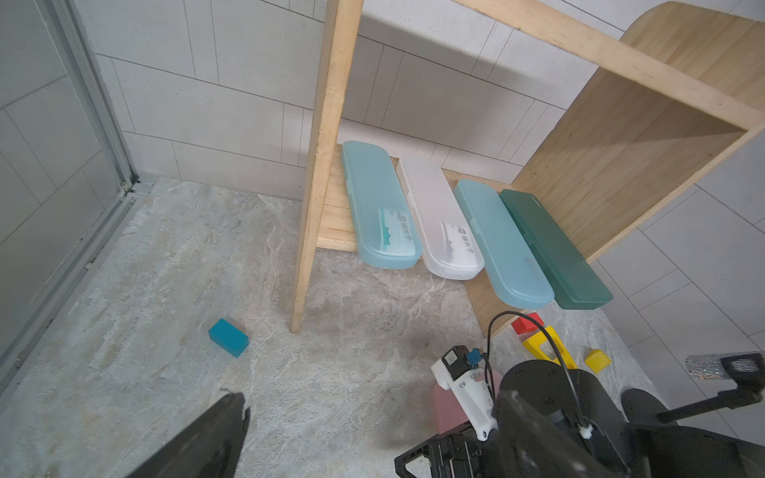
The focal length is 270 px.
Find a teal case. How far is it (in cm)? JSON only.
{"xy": [389, 244], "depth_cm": 28.1}
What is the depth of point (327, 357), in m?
0.418
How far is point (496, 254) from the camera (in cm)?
32.3
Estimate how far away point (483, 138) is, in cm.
58.6
